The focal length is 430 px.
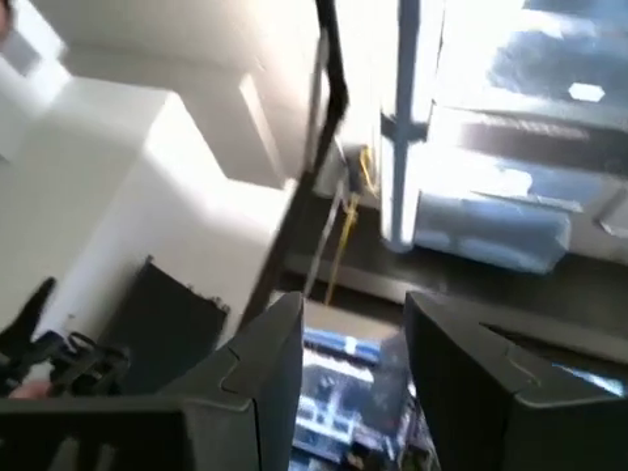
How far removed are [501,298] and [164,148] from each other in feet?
10.081

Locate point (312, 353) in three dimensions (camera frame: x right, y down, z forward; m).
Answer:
(-0.017, 1.069, 3.815)

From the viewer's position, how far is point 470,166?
8.187 ft

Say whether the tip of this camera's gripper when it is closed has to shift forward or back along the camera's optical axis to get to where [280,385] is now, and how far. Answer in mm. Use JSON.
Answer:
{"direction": "back", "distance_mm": 39}

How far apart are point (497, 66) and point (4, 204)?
3.378 m

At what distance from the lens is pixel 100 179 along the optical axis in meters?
3.144

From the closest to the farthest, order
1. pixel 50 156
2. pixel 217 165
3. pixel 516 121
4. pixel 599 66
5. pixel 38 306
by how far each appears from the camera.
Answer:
pixel 599 66 → pixel 516 121 → pixel 38 306 → pixel 50 156 → pixel 217 165

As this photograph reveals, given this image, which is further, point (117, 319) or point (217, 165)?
point (217, 165)

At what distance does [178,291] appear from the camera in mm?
3616

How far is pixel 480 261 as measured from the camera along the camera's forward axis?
12.022 ft

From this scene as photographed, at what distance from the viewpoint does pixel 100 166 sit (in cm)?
318.9

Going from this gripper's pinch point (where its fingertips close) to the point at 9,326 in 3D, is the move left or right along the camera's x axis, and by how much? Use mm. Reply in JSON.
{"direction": "left", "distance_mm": 1812}

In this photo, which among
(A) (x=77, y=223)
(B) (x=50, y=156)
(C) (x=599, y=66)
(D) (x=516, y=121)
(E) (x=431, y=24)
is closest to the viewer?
(E) (x=431, y=24)

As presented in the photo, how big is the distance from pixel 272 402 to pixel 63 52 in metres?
4.366

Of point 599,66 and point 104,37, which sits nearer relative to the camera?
point 599,66

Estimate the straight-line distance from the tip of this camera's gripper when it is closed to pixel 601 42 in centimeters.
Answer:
183.9

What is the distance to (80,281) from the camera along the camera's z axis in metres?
2.943

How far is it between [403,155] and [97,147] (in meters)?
2.510

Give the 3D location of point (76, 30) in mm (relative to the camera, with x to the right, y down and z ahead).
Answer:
(-1937, -1670, 3433)

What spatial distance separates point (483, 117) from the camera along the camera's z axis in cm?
199.6

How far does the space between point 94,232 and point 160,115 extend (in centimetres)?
105.8

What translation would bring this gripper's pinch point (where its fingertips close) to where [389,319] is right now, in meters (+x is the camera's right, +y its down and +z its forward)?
(0.669, 0.744, 3.702)

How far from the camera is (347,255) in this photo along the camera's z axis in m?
3.890

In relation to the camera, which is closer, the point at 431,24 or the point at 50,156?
the point at 431,24

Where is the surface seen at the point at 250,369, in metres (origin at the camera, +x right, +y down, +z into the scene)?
(-0.010, 0.020, 0.064)

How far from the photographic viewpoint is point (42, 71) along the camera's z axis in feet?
11.114

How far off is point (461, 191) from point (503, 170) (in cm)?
34.2
